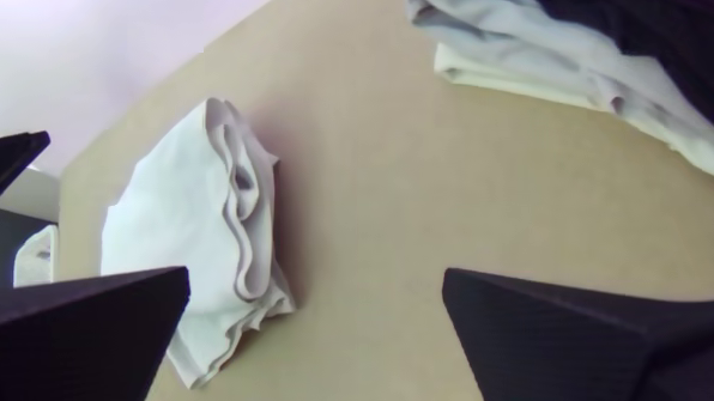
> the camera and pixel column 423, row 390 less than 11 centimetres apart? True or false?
false
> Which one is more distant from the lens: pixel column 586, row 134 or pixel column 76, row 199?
pixel column 76, row 199
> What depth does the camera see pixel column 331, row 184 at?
35.2 centimetres
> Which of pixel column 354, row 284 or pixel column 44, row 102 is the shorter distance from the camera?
pixel column 354, row 284
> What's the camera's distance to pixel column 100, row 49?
60.7 centimetres
